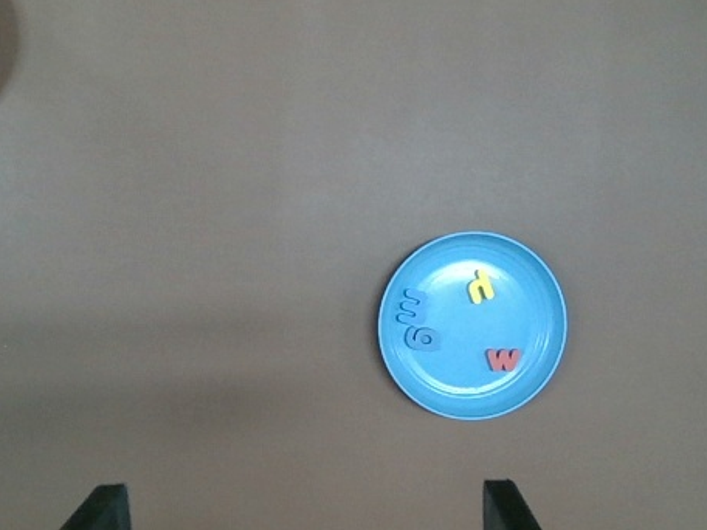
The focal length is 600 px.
(1) the blue plate how wide
Answer in millimetres. Number only.
Solution: 197
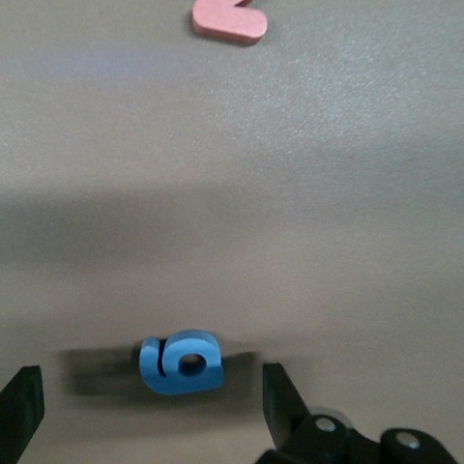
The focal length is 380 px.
(2) the small blue letter how wide
Answer in millimetres. Number only.
Solution: 32
